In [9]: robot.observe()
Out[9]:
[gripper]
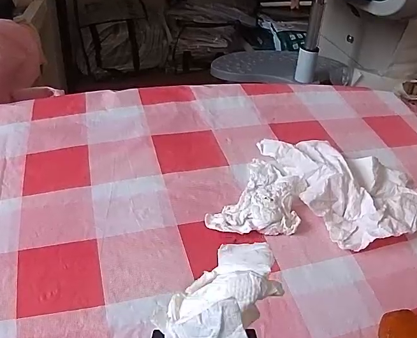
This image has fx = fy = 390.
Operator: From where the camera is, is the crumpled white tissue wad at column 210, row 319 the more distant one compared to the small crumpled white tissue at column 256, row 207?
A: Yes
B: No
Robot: B: No
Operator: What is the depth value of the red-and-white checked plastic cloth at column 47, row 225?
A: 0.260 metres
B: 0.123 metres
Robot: A: 0.260 metres
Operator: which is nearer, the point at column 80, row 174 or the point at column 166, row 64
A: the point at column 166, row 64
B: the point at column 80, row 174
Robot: B: the point at column 80, row 174
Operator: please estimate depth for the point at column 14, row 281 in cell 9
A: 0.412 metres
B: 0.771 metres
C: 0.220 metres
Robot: C: 0.220 metres
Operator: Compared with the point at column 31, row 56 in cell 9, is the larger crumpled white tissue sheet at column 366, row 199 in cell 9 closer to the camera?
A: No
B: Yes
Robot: B: Yes
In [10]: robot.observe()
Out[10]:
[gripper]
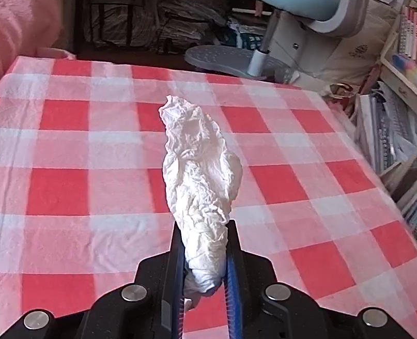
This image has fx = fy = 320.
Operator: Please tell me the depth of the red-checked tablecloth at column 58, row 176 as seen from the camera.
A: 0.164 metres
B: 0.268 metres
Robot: B: 0.268 metres
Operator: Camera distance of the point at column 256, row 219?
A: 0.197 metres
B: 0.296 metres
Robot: B: 0.296 metres
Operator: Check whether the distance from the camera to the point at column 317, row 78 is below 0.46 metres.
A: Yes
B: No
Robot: B: No
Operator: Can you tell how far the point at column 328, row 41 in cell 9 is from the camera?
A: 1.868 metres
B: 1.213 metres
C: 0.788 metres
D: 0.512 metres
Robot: B: 1.213 metres
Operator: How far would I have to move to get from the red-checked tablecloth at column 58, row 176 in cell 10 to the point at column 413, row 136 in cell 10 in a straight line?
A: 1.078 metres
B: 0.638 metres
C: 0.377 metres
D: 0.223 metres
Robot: A: 1.078 metres
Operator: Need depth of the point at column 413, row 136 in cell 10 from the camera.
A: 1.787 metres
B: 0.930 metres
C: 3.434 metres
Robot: B: 0.930 metres
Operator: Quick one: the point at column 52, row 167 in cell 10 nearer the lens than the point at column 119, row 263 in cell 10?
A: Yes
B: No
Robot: B: No
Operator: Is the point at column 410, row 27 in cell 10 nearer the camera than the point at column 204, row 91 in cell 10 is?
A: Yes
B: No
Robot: B: No
